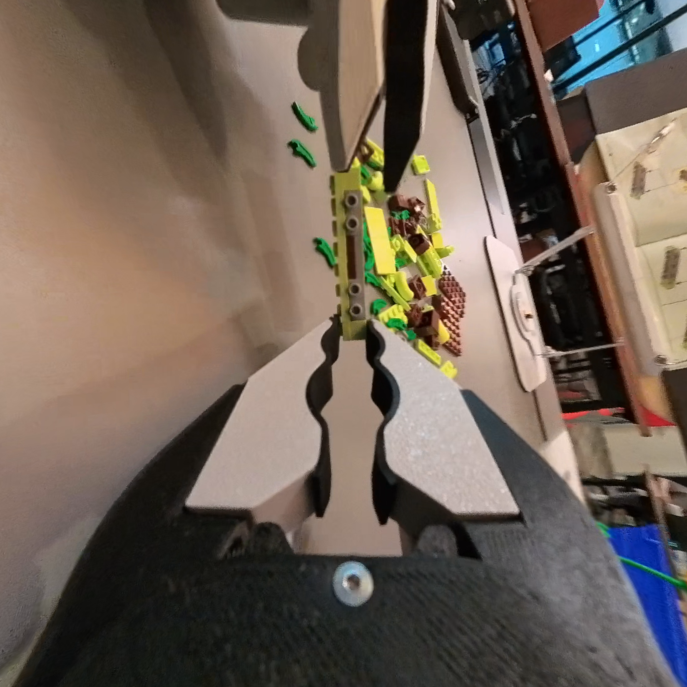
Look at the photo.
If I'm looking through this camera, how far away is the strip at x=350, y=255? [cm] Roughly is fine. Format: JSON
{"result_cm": 13}
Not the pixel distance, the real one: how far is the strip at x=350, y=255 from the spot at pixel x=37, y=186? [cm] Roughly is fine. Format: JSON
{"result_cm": 10}
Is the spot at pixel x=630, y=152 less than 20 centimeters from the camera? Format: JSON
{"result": false}
